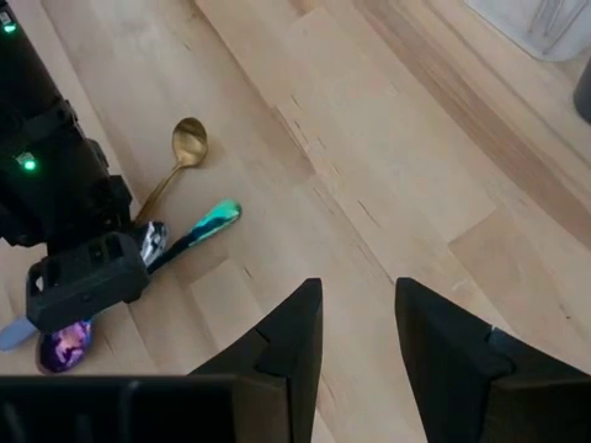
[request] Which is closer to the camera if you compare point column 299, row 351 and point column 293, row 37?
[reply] point column 299, row 351
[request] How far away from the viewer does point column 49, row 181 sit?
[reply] 8.9 inches
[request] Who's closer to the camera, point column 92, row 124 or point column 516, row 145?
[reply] point column 516, row 145
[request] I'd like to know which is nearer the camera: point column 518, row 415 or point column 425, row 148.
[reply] point column 518, row 415
